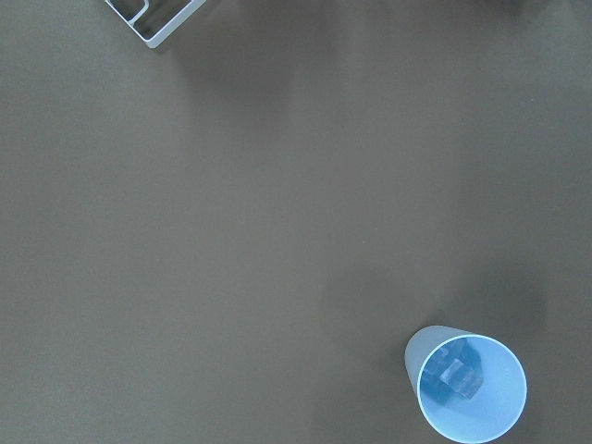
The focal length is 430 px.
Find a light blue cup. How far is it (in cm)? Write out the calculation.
Position in the image: (472, 393)
Edge pixels: (417, 397), (519, 363)
Size in the image = √((519 - 417)² + (397 - 363)²) = 108 px
Actual size ≈ 8.7 cm
Distance from the camera = focal length × actual size / size in the image = 430 × 8.7 / 108 = 34.6 cm
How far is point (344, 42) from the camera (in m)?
0.396
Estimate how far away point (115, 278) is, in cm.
38.7
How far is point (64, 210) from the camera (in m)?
0.390
